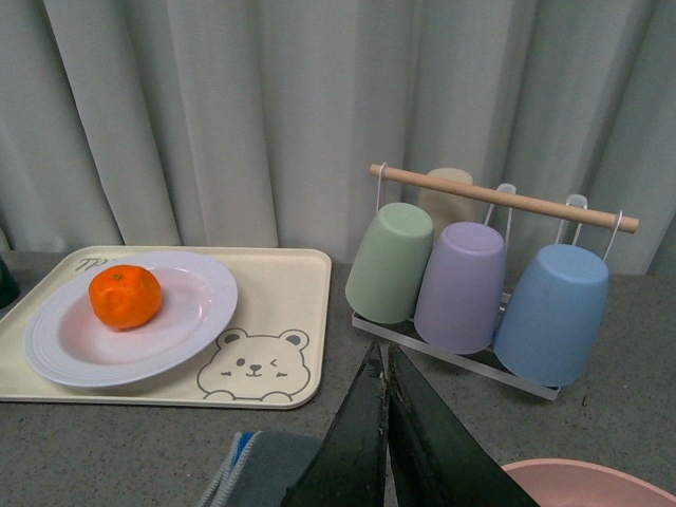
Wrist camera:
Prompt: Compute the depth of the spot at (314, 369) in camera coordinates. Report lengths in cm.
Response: Approximately 44 cm.

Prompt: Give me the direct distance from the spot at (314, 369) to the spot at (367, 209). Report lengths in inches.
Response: About 9 in apart.

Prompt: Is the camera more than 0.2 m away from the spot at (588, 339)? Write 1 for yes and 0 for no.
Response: 1

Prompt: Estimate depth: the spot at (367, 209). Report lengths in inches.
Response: Roughly 22 in.

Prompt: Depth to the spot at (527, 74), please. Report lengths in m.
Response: About 0.51 m.

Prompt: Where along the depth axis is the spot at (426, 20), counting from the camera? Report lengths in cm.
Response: About 47 cm from the camera.

